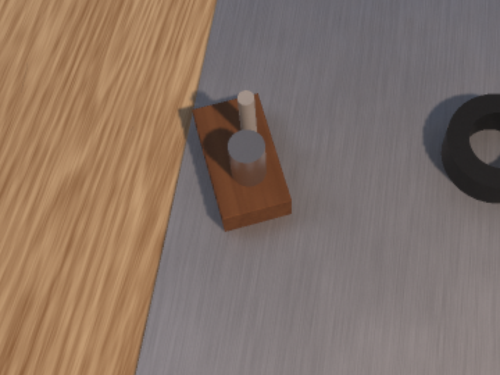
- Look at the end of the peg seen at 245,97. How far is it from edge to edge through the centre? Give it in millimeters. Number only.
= 8
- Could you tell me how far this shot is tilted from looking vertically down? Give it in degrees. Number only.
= 24
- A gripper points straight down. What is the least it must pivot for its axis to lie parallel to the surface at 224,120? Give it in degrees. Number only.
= 90
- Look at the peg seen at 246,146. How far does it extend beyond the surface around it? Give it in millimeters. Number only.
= 27
